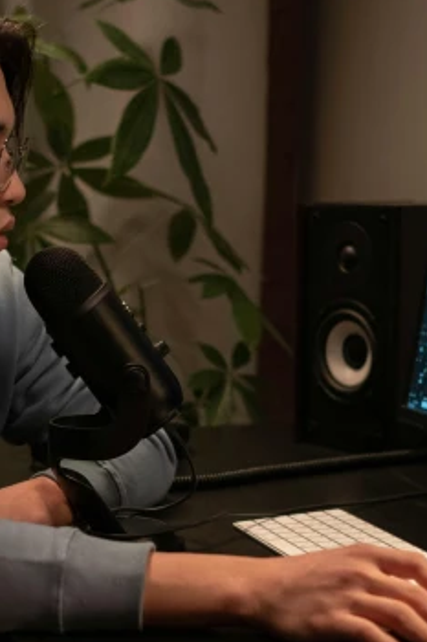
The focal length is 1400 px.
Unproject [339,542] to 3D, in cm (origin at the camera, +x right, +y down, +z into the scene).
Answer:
(12, 21, 135)

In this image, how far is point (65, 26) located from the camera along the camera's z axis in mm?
2851

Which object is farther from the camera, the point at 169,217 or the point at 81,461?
the point at 169,217

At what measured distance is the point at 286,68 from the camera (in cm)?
288

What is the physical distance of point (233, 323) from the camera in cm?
290

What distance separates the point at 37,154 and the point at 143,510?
1.18m

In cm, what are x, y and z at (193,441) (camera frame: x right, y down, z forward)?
(-3, 17, 198)

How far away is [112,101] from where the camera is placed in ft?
9.24

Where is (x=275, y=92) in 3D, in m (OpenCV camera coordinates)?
(0.13, -0.46, 2.90)

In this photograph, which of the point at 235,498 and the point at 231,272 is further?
the point at 231,272

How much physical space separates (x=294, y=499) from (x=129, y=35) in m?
1.42

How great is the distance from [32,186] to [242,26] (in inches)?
22.9

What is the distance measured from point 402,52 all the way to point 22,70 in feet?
3.39

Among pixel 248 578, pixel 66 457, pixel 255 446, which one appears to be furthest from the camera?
pixel 255 446

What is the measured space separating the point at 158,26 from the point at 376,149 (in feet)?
1.81

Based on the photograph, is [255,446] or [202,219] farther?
[202,219]

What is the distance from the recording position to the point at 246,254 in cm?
293

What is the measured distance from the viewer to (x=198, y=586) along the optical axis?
1109 mm

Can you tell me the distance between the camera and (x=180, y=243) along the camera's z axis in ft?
8.85

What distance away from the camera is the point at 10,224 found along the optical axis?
1.47 metres

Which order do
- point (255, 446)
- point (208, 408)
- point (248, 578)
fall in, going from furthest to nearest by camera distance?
point (208, 408), point (255, 446), point (248, 578)

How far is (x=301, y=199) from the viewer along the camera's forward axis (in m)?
2.93

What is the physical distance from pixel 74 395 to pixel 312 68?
4.49 feet
